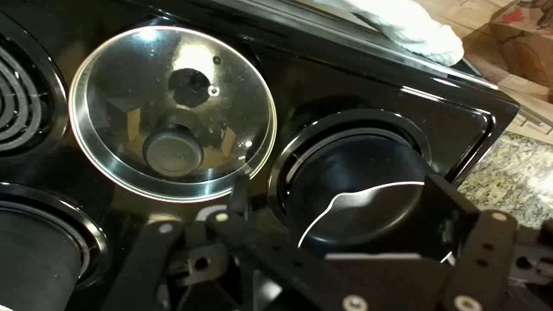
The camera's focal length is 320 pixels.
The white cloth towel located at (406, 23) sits 38.7 cm from the camera.
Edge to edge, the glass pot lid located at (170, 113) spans 20.4 cm.
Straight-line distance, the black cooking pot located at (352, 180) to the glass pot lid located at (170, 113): 20.3 cm.
